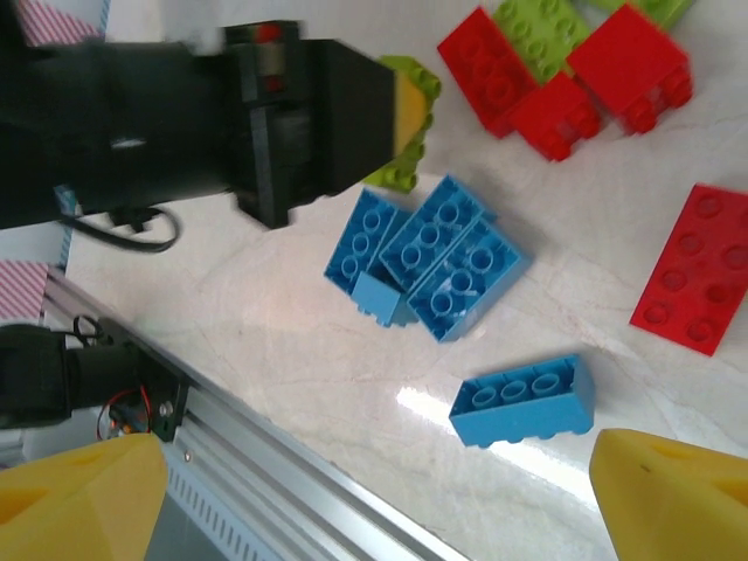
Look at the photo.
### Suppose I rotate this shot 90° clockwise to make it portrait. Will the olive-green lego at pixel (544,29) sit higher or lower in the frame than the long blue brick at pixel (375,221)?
Lower

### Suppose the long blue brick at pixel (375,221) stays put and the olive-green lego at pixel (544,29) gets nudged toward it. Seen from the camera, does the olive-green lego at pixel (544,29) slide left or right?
Left

